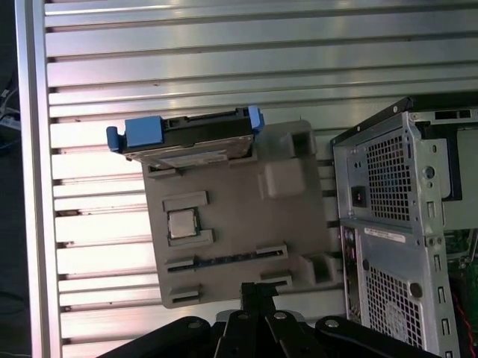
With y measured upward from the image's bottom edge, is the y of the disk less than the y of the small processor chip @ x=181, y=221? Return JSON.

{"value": "no"}

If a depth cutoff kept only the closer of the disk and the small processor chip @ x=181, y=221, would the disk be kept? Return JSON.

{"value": "yes"}

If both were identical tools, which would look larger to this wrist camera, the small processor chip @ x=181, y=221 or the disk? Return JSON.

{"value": "the disk"}

